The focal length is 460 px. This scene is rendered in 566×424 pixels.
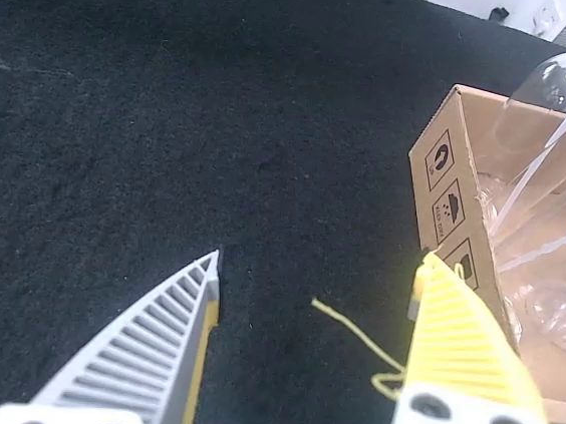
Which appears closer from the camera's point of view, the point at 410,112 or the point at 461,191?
the point at 461,191

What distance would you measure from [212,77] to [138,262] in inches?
5.11

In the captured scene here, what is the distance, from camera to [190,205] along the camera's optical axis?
216 mm

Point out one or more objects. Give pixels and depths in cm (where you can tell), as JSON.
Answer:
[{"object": "box", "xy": [448, 196], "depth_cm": 21.3}, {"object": "yellow thread", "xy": [361, 336]}]

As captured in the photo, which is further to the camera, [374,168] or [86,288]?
[374,168]

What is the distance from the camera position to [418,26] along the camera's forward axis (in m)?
0.36

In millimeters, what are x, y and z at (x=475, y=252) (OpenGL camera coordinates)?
(75, -16, -181)

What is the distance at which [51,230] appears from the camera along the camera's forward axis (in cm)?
19.3

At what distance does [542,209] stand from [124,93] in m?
0.24

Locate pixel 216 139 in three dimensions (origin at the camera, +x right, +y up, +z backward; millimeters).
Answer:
(-36, 39, -244)

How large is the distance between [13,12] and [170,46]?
9.3 cm

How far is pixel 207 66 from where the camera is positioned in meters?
0.28

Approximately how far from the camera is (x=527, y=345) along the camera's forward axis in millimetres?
211

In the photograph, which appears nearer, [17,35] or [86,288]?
[86,288]

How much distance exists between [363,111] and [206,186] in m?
0.12

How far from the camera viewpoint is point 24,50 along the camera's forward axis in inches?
9.84

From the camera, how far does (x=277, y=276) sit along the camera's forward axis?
0.20 m

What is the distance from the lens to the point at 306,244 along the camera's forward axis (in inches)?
8.57
